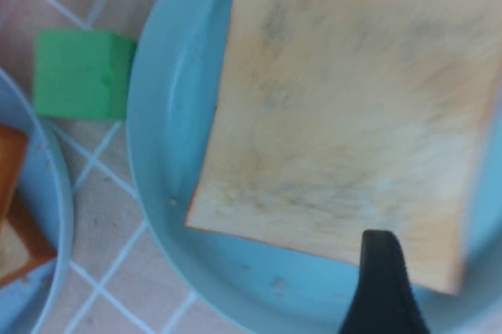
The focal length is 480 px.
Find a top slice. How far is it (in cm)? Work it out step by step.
Location: (369, 53)
Opposite edges: (219, 88), (485, 140)
Apparent size = sqrt((485 - 219)^2 + (140 - 88)^2) = 271 px
Actual size ≈ 10.5 cm
Depth = focal length * actual size / apparent size = 480 * 10.5 / 271 = 18.6 cm
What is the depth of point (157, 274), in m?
0.23
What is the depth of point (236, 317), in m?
0.21
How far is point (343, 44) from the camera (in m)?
0.19
